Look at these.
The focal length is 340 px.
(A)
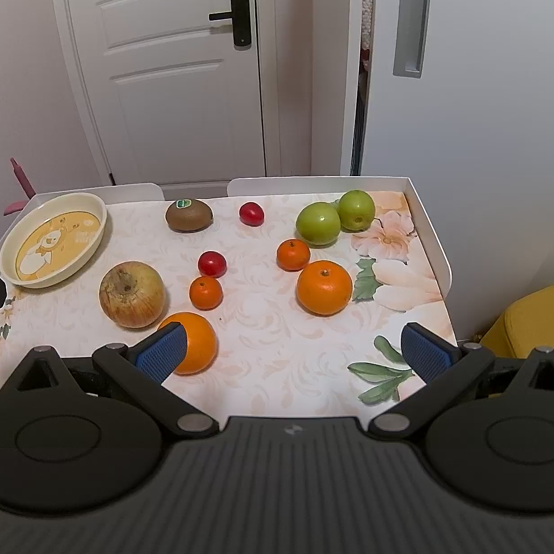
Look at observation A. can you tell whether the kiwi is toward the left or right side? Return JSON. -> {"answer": "left"}
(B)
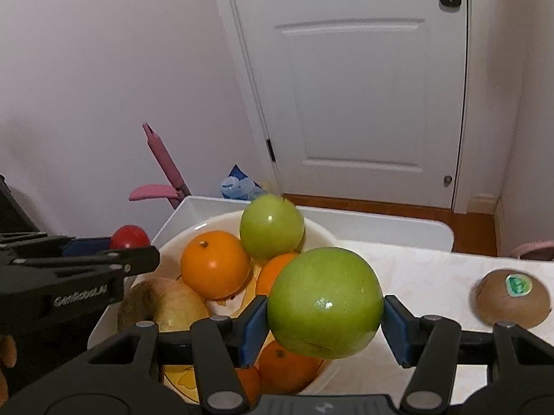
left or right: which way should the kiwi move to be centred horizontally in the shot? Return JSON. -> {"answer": "left"}
